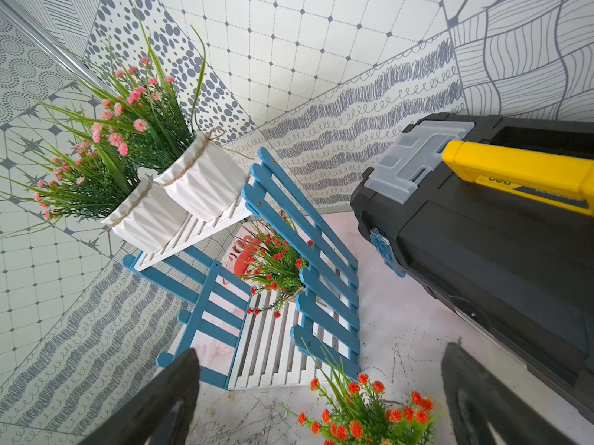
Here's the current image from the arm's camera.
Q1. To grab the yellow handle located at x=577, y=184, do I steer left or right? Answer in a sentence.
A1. To grasp the yellow handle located at x=577, y=184, the jaws have to slide right.

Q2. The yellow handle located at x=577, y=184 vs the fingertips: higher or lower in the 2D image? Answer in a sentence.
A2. In the 2D image, the yellow handle located at x=577, y=184 appears higher than the fingertips.

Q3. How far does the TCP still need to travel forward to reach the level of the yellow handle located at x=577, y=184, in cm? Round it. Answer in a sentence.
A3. In the pointing direction, the distance still to close between the jaws and the yellow handle located at x=577, y=184 is 9 centimetres.

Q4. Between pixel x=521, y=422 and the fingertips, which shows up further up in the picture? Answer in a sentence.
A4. In the picture, the fingertips appear further up.

